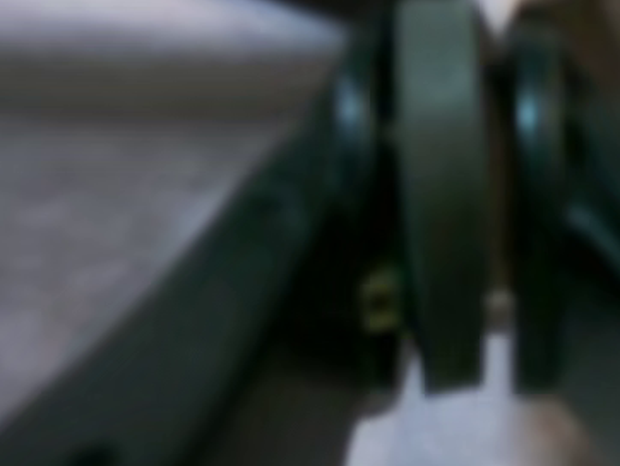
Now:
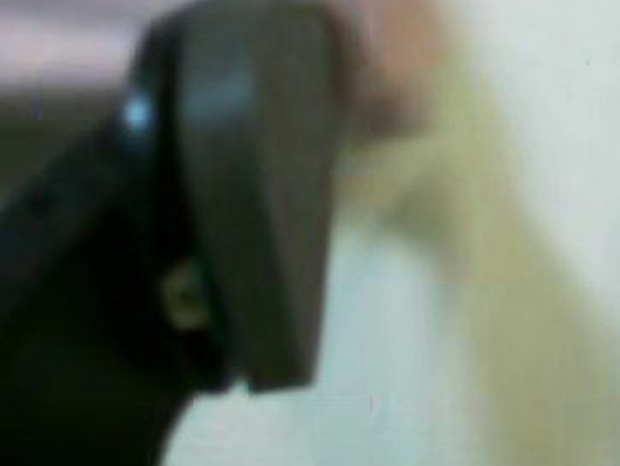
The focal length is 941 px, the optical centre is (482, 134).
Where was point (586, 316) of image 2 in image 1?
out of view
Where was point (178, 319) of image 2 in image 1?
on the gripper
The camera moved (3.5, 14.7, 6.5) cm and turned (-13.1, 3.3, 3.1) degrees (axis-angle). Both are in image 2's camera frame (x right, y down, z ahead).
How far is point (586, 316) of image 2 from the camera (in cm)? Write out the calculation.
Same point in image 1: out of view, so can't triangulate
Depth ≈ 16.1 cm
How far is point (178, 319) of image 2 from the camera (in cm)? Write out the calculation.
Same point in image 1: it moves with the camera, so can't triangulate
Depth ≈ 8.9 cm
